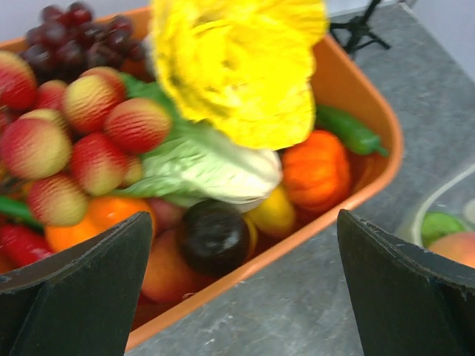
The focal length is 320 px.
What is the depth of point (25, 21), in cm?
40.6
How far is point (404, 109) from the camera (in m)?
0.556
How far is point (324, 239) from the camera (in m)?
0.428
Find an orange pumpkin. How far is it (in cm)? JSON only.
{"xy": [315, 165], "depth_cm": 30.0}
